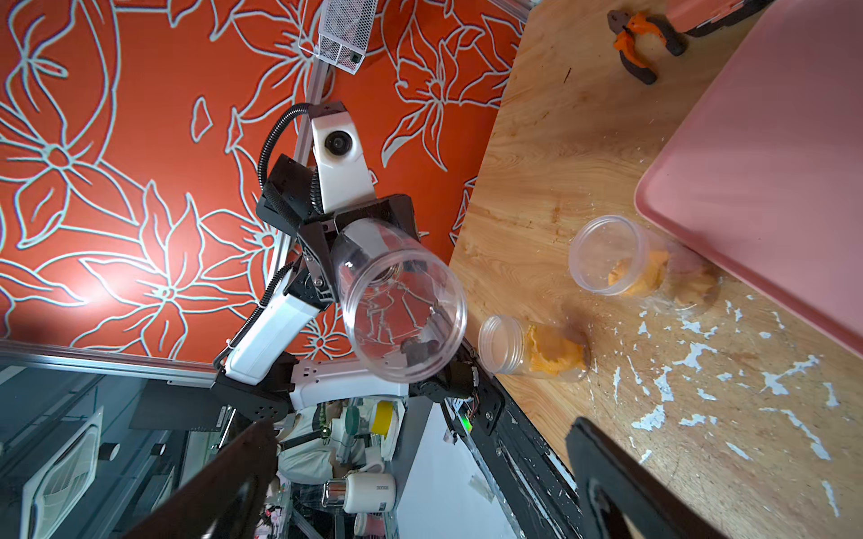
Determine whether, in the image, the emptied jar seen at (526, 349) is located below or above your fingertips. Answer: The emptied jar seen at (526, 349) appears above the fingertips in the image.
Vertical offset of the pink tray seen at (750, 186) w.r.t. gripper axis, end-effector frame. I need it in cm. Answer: 2.5 centimetres up in the tool frame.
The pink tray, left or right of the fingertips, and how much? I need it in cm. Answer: That's 29.1 centimetres right.
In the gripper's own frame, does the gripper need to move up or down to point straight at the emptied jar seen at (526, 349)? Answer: It's down.
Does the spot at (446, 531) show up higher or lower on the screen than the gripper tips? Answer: The spot at (446, 531) is lower in the picture.
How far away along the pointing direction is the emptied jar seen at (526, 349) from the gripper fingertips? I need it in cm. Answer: Roughly 20.9 centimetres ahead of the tips.
